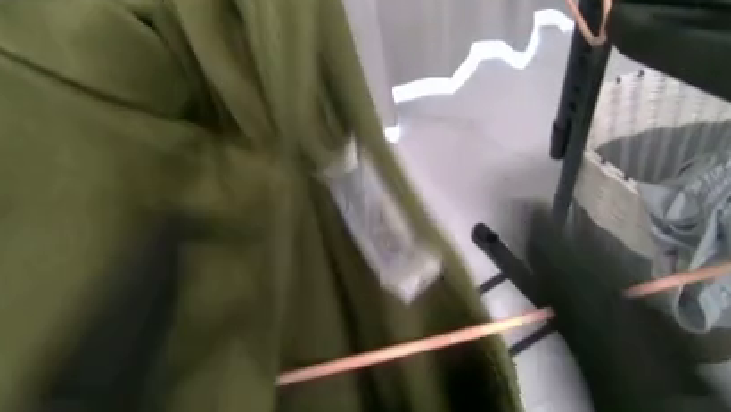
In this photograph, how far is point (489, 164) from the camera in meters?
1.45

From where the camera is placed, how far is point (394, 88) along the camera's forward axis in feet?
5.11

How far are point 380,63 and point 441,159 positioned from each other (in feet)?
0.94

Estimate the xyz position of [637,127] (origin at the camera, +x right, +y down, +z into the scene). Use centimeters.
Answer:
(46.4, -13.3, 105.0)

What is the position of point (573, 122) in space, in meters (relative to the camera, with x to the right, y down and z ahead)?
(0.274, -0.110, 0.808)

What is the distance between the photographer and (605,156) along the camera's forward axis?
107.6 centimetres

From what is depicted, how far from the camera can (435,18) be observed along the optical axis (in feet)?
4.81

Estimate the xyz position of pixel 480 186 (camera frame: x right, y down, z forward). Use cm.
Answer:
(26.9, -4.4, 141.6)

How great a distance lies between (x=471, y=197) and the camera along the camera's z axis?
139.7 centimetres

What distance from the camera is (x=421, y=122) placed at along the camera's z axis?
5.138 ft

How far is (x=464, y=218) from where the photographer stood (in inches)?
53.74

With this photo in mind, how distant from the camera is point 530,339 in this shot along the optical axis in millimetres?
1161

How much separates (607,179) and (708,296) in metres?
0.20

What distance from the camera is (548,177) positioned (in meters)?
1.41
